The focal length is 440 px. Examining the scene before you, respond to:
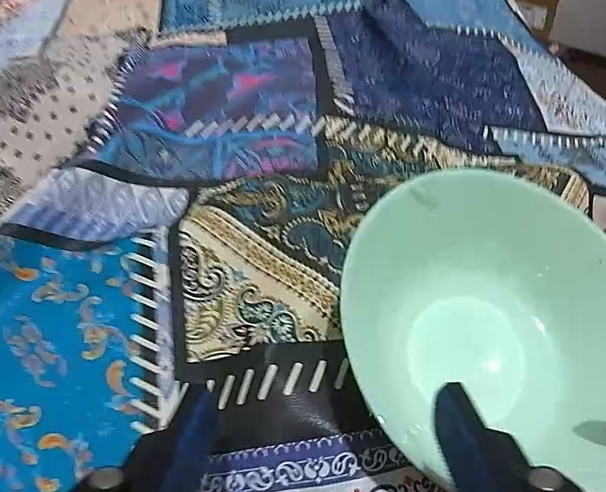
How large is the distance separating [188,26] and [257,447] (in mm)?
467

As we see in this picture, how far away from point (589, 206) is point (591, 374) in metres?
0.112

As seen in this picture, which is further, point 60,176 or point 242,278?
point 60,176

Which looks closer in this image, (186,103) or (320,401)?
(320,401)

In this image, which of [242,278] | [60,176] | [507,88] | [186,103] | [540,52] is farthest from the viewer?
[540,52]

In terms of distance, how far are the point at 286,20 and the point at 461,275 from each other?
390 mm

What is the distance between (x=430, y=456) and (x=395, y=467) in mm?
42

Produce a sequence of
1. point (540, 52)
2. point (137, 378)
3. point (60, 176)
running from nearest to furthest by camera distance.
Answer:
point (137, 378), point (60, 176), point (540, 52)

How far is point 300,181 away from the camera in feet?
0.787

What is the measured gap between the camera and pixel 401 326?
0.591 feet

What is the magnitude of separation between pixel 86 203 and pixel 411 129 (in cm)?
21.2

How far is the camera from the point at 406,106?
300mm

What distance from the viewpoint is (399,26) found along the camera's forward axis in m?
0.394

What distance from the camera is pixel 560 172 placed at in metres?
0.236

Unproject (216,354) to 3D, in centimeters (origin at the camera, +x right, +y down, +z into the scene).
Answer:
(-3.7, 4.6, 18.1)

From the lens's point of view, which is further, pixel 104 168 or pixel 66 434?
pixel 104 168

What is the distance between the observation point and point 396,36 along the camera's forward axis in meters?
0.373

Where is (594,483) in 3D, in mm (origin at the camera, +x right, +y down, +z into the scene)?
(102, 82, 114)

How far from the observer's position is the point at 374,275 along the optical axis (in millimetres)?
159

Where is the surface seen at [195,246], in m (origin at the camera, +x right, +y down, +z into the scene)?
(-0.050, 0.000, 0.203)

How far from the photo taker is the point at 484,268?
195 millimetres

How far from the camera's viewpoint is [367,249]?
0.156m

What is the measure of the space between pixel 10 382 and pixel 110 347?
2.13 inches
